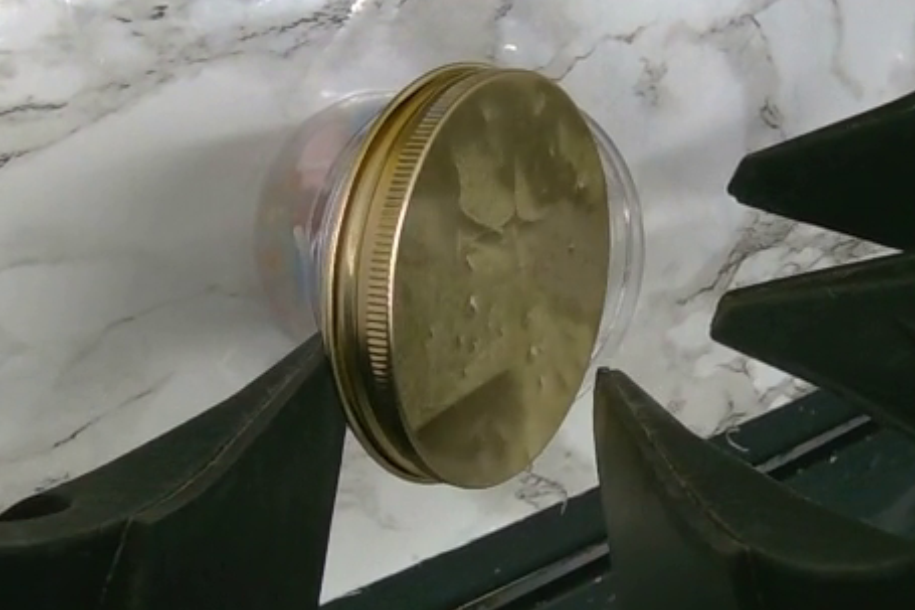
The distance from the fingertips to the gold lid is three centimetres.
